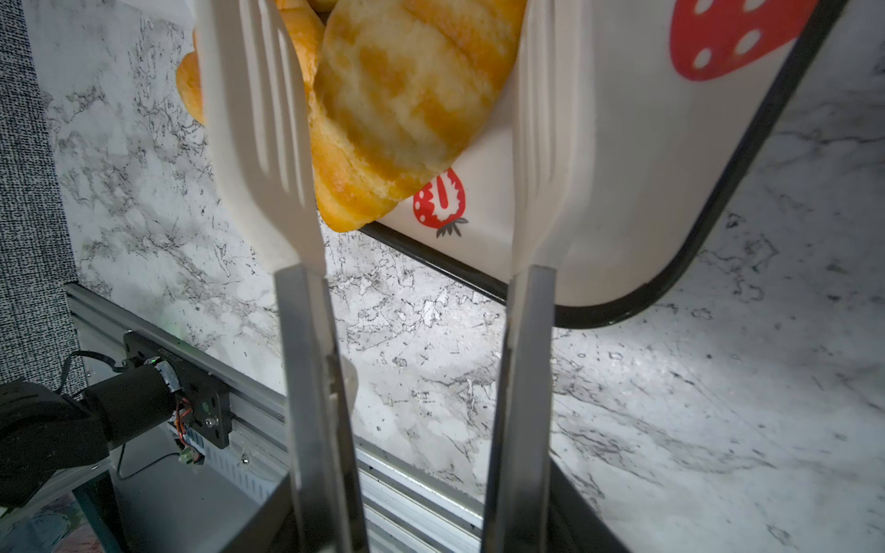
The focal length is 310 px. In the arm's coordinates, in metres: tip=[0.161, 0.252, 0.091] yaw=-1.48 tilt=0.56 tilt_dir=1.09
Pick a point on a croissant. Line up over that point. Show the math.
Croissant: at (407, 67)
Spot straight below the gripper: (512, 345)
Gap right in the picture ≈ -0.027 m
Gap up in the picture ≈ 0.111 m
Picture right, in the arm's axes = (cos(yaw), sin(yaw)) = (cos(-1.48), sin(-1.48)) = (0.091, -0.996)
Picture up, in the arm's axes = (-sin(yaw), cos(yaw)) = (0.996, 0.091)
Move = gap right * picture right + gap up * picture up = -0.027 * (0.091, -0.996) + 0.111 * (0.996, 0.091) = (0.108, 0.037) m
Target = tip + move = (0.161, 0.252) + (0.108, 0.037) = (0.269, 0.289) m
Distance to move = sqrt(0.108^2 + 0.037^2) = 0.114 m
Lined up already (within 0.02 m)? 0.114 >= 0.02, so no
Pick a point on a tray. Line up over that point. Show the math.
Tray: at (687, 121)
Spot straight below the gripper: (512, 345)
Gap right in the picture ≈ 0.061 m
Gap up in the picture ≈ 0.097 m
Picture right, in the arm's axes = (cos(yaw), sin(yaw)) = (cos(-1.48), sin(-1.48)) = (0.091, -0.996)
Picture up, in the arm's axes = (-sin(yaw), cos(yaw)) = (0.996, 0.091)
Move = gap right * picture right + gap up * picture up = 0.061 * (0.091, -0.996) + 0.097 * (0.996, 0.091) = (0.102, -0.052) m
Target = tip + move = (0.161, 0.252) + (0.102, -0.052) = (0.263, 0.200) m
Distance to move = sqrt(0.102^2 + (-0.052)^2) = 0.114 m
Lined up already (within 0.02 m)? 0.114 >= 0.02, so no
